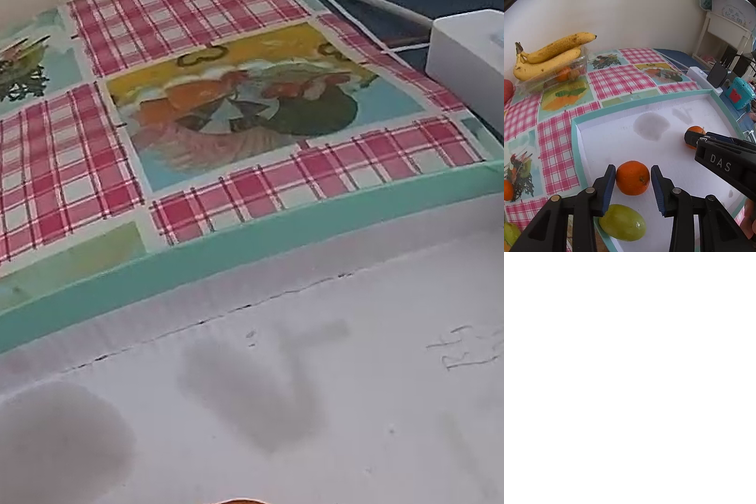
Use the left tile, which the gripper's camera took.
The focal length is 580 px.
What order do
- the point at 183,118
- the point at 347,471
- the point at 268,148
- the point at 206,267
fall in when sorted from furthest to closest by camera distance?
the point at 183,118, the point at 268,148, the point at 206,267, the point at 347,471

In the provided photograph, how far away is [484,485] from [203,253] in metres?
0.099

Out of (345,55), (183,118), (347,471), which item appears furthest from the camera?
(345,55)

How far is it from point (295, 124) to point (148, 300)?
103 millimetres

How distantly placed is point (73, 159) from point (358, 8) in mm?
189

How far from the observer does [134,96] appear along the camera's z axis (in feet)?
0.891

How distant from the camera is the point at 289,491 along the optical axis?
0.139 metres

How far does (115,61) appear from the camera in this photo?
0.304m

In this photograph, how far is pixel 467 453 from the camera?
14.1 cm

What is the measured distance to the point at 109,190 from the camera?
0.711ft

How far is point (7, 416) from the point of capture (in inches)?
6.36

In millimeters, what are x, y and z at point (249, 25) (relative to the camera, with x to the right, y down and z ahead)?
(-1, -130, 311)

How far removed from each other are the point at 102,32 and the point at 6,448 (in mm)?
262

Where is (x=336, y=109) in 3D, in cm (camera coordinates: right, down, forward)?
(3.5, -6.1, 23.4)

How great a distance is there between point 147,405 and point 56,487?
3.6 cm

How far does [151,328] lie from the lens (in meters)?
0.170

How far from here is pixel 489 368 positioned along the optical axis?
6.14 inches

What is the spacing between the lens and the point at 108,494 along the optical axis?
0.469 feet

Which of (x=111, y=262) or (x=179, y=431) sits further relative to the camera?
(x=111, y=262)

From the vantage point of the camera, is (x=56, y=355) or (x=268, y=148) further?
(x=268, y=148)

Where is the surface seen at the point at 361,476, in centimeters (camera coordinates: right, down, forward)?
(2.9, 5.7, 14.0)

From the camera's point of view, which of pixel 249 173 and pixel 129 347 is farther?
pixel 249 173
